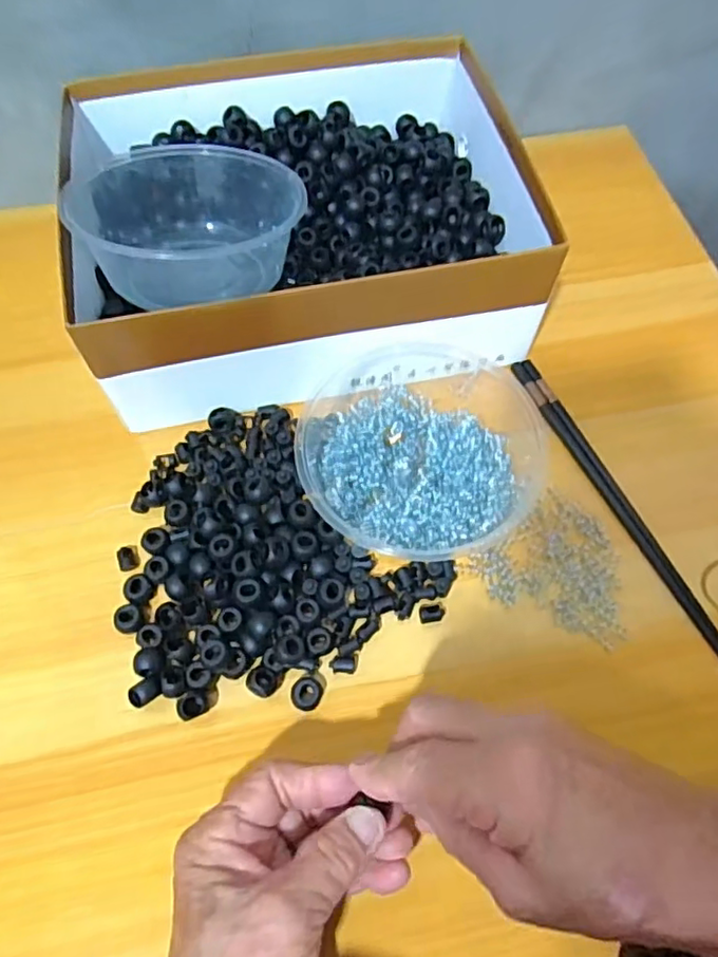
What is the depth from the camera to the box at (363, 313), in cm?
45.3
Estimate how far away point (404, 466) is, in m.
0.381
